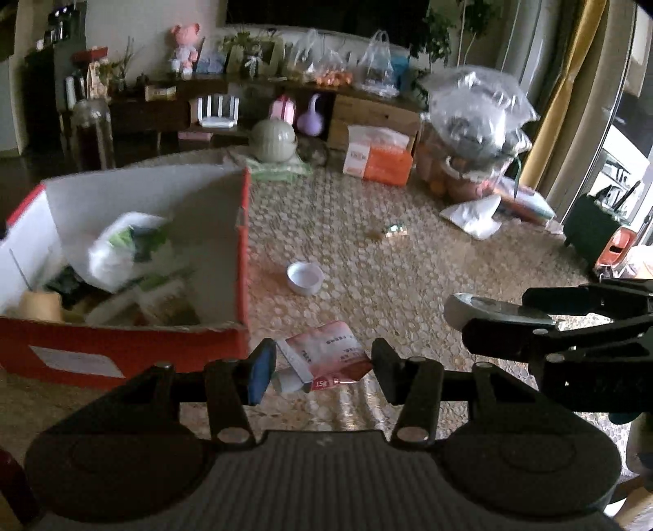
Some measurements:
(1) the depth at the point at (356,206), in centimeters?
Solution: ~49.7cm
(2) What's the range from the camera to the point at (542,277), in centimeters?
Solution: ~45.6cm
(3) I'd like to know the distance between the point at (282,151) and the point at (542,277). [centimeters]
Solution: ~53.5cm
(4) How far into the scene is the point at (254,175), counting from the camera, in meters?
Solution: ~0.511m
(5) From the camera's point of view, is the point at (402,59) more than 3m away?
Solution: No
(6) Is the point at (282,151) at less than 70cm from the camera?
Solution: Yes
